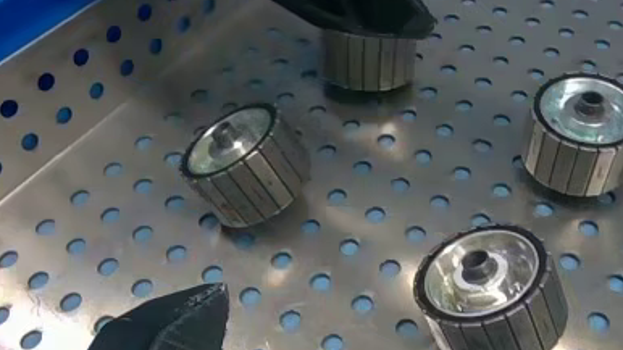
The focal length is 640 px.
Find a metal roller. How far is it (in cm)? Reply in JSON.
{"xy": [486, 287], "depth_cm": 17.0}
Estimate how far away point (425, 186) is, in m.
0.232
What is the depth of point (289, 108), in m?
0.258
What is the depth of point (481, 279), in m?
0.172
